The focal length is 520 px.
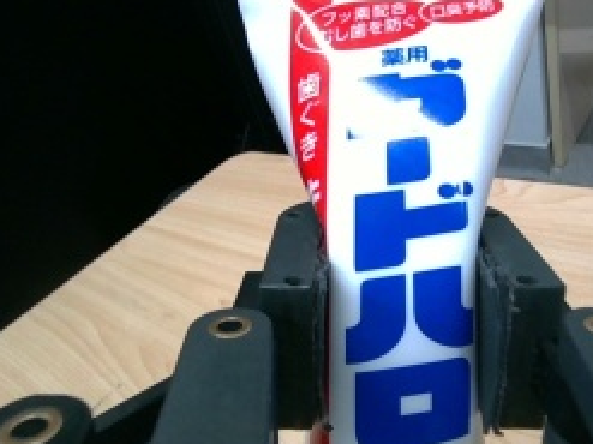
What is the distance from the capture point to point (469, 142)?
0.081 metres

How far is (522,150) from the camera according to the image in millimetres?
1319

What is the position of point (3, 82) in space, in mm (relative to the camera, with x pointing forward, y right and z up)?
(1090, -583, 280)

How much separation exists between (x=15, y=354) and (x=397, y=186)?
15.25 inches

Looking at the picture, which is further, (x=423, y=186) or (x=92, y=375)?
(x=92, y=375)

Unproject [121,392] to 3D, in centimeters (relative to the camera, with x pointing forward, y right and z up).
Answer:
(32.2, -10.3, -10.1)

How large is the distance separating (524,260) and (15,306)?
127.1 cm

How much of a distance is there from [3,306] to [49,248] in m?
0.146

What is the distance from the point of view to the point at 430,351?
3.20 inches

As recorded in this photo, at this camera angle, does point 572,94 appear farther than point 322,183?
Yes

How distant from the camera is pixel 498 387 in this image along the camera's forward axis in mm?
75

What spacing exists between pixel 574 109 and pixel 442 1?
143.1 cm

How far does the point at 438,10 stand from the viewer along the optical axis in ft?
0.266

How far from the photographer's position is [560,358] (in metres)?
0.067

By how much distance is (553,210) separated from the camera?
1.072 ft

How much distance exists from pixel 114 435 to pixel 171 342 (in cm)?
28.9

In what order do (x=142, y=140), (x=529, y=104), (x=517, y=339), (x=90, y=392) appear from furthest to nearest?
(x=142, y=140) > (x=529, y=104) > (x=90, y=392) > (x=517, y=339)

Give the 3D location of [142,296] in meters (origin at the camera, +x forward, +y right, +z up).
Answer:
(0.397, -0.112, -0.055)

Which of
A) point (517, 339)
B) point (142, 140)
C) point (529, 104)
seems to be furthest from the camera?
point (142, 140)

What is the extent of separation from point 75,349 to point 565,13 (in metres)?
1.167

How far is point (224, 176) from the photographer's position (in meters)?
0.519

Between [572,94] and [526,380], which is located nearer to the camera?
[526,380]

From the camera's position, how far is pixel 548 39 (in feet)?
3.723
